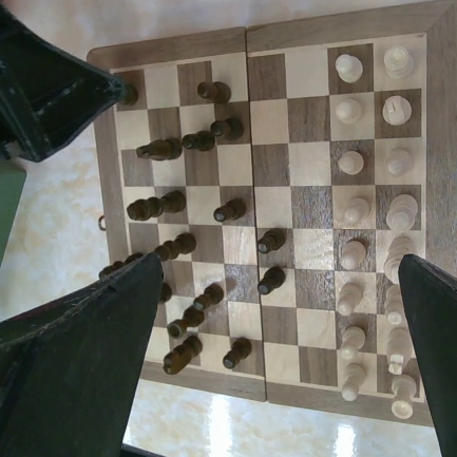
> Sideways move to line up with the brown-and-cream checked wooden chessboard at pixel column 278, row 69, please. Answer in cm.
left 0.5 centimeters
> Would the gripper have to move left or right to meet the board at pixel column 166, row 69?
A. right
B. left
B
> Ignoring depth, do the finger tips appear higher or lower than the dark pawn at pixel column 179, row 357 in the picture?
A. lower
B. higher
B
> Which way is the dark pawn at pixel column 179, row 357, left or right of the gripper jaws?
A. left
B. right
A
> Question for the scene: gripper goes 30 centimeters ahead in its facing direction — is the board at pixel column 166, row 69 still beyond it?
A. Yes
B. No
B
